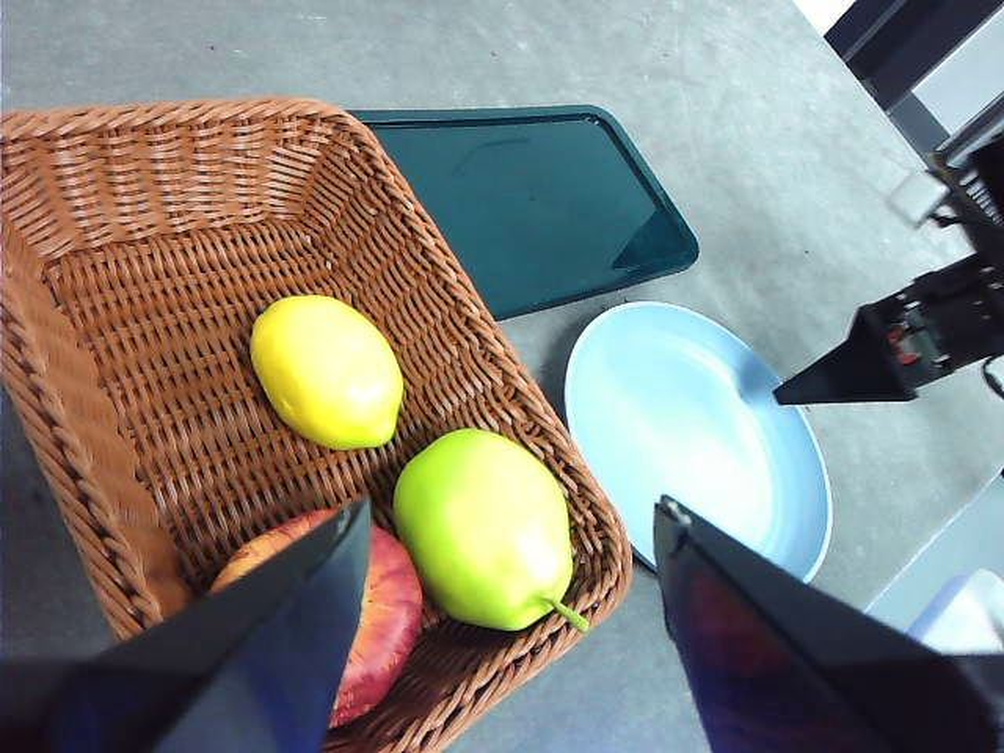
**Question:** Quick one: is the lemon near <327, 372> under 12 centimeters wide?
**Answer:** yes

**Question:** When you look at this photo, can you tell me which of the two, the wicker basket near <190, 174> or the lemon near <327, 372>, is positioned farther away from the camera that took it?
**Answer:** the wicker basket

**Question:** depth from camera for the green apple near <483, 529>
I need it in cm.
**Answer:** 27.3 centimeters

